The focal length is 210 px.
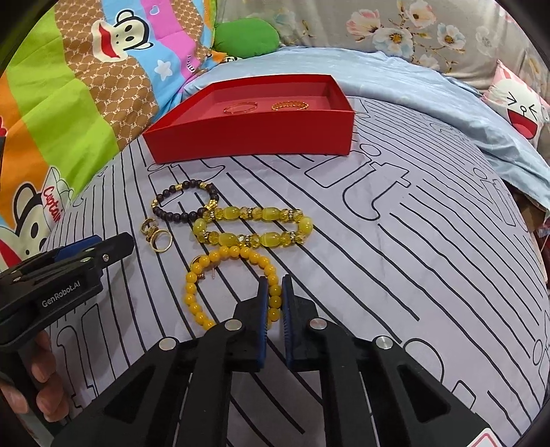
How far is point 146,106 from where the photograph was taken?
0.347 meters

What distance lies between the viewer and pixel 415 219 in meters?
0.147

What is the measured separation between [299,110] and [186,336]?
20.0 cm

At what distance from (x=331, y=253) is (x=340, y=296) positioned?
31 mm

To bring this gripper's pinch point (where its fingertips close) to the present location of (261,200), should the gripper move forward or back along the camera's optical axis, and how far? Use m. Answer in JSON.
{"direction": "forward", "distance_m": 0.047}

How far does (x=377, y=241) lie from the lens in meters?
0.140

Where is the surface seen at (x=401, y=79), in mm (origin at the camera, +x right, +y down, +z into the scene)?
(353, -428, 405)

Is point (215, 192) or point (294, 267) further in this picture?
point (215, 192)

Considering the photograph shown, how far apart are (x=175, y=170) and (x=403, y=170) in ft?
0.831

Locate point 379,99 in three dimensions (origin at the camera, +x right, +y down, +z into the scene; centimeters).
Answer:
(21.0, -26.9, 33.5)

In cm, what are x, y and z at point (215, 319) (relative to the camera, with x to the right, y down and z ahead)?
(-3.7, 5.3, 11.8)

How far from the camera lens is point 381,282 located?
121mm

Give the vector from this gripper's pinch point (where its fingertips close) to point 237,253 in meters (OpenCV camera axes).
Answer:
(-0.027, -0.022, 0.013)

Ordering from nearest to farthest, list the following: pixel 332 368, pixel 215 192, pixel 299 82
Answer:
pixel 332 368
pixel 215 192
pixel 299 82

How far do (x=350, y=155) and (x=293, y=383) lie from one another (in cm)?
20.9

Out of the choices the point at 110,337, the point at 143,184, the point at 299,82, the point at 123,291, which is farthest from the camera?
the point at 299,82

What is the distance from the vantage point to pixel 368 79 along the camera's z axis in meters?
0.360

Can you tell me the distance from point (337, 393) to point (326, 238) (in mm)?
112

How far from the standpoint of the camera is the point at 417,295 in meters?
0.111

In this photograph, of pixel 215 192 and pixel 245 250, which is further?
pixel 215 192

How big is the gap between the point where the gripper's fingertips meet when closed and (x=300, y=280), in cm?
1.5

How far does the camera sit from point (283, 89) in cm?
34.8

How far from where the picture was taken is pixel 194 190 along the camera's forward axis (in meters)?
0.196

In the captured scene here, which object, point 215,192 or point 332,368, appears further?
point 215,192

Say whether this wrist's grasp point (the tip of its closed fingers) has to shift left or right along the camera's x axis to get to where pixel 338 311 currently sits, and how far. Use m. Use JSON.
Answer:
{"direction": "right", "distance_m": 0.035}

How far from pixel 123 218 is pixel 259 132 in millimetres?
168

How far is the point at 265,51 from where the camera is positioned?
765mm
